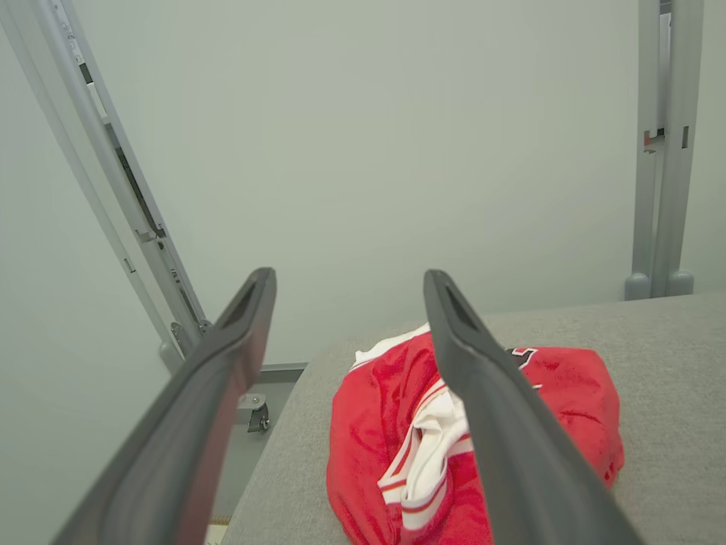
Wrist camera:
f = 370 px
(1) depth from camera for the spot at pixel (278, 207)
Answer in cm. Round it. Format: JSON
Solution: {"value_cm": 80}
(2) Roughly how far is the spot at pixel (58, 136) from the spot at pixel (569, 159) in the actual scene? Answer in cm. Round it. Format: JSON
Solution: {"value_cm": 96}
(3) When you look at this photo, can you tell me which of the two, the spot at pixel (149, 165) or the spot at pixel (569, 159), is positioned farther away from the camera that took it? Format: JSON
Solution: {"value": "spot at pixel (149, 165)"}
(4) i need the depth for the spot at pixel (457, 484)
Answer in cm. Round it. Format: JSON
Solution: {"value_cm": 25}
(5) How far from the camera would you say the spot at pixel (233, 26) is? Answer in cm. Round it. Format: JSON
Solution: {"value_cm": 65}
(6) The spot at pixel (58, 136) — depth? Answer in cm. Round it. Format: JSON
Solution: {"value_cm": 66}
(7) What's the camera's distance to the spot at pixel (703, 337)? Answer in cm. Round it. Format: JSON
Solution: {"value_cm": 36}
